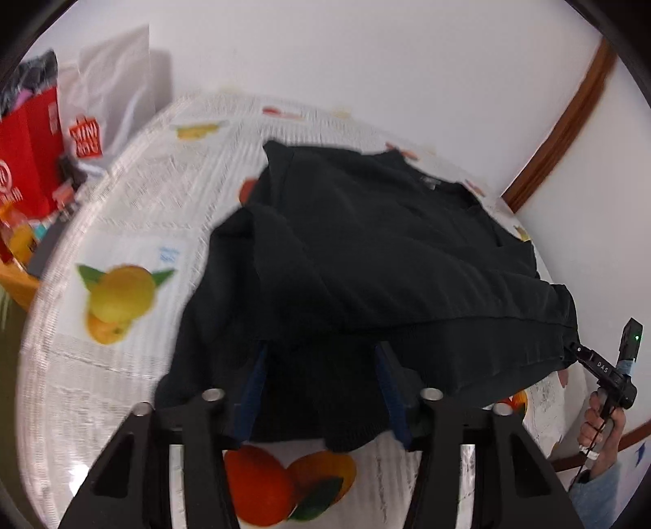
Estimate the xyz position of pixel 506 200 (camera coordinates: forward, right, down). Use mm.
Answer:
(637, 610, -260)

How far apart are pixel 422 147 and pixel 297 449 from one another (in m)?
0.643

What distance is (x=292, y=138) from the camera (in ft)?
1.044

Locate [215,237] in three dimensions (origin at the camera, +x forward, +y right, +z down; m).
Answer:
(0.152, -0.069, -0.027)

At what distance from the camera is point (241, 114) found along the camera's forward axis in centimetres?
32.1

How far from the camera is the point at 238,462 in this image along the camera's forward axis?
10.8cm

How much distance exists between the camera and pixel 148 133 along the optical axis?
0.233 metres

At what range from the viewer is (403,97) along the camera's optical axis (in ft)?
1.387

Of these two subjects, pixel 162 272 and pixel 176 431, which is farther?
pixel 162 272

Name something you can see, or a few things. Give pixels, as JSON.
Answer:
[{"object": "black sweatshirt", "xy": [387, 252]}]

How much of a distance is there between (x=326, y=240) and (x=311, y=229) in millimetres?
17

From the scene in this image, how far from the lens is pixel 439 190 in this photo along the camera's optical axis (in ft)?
1.199

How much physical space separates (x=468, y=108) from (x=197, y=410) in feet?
2.317

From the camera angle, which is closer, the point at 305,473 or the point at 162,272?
the point at 305,473

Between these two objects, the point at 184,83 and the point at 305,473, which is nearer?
the point at 305,473

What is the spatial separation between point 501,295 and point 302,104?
1.582ft

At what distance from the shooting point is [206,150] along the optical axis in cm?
24.1

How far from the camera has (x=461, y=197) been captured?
38.4 centimetres
